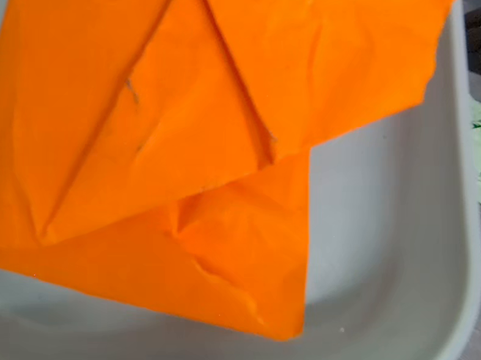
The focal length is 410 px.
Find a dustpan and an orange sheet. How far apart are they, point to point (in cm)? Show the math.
Dustpan: at (394, 339), depth ≈ 9.1 cm
Orange sheet: at (227, 11), depth ≈ 7.8 cm
Gap in the image plane ≈ 7.4 cm
Depth gap = 9.1 − 7.8 = 1.3 cm
Distance = √(gap in the image plane² + depth gap²) = √(7.4² + 1.3²) = 7.5 cm
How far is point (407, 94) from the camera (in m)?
0.083
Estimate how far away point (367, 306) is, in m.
0.101
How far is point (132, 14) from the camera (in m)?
0.082
